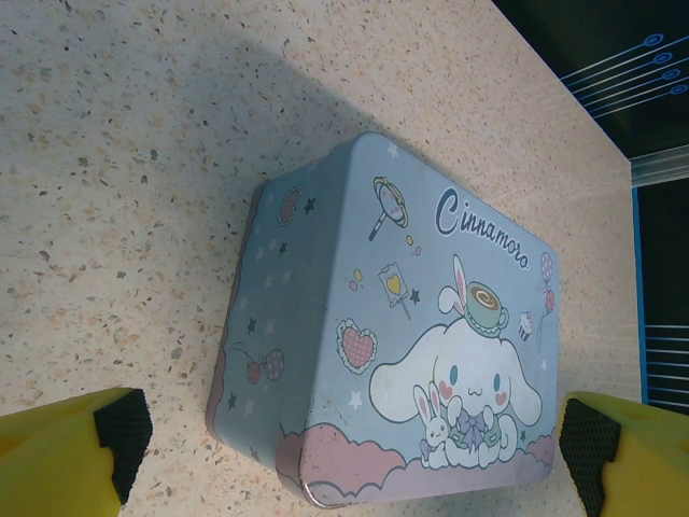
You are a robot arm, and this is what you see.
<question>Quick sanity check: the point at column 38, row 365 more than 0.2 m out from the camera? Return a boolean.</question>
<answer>False</answer>
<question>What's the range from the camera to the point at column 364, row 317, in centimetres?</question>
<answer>Roughly 14.3 cm</answer>
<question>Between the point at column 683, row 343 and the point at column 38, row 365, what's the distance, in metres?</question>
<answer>Roughly 0.768 m</answer>
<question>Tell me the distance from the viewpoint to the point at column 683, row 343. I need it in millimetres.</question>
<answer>Roughly 609 mm</answer>
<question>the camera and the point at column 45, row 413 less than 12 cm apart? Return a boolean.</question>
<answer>True</answer>
